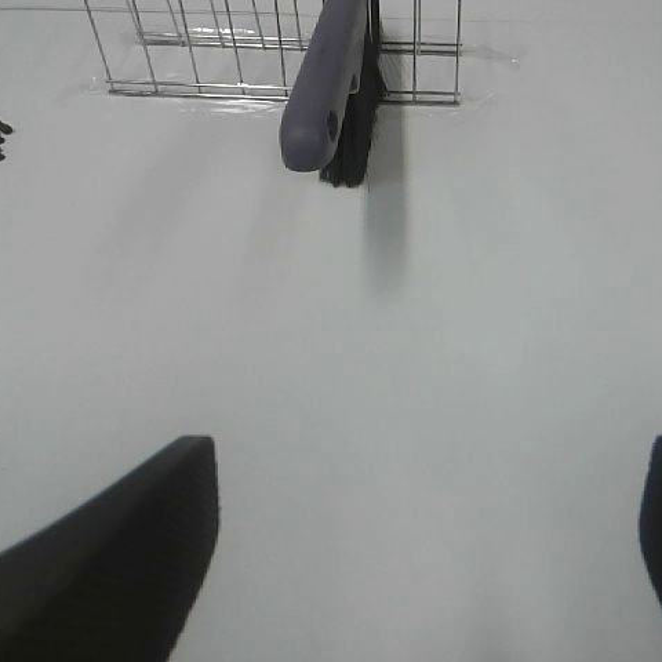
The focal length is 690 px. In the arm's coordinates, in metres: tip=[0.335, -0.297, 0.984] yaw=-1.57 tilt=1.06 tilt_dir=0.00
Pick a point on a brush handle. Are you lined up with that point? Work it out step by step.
Brush handle: pixel (328, 76)
Spot straight below the gripper: below the image
Offset right in the image ≈ -0.051 m
Offset up in the image ≈ 0.290 m
Image right, in the arm's axes = (cos(yaw), sin(yaw)) = (cos(-1.57), sin(-1.57)) = (0.001, -1.000)
Image up, in the arm's axes = (-sin(yaw), cos(yaw)) = (1.000, 0.001)
Move = offset right · image right + offset up · image up = -0.051 · (0.001, -1.000) + 0.290 · (1.000, 0.001) = (0.290, 0.051) m
Goal = tip + move = (0.335, -0.297) + (0.290, 0.051) = (0.625, -0.246) m
Distance to move = √(0.290² + 0.051²) = 0.294 m
Lined up (within 0.02 m)? 0.294 ≥ 0.02, so no
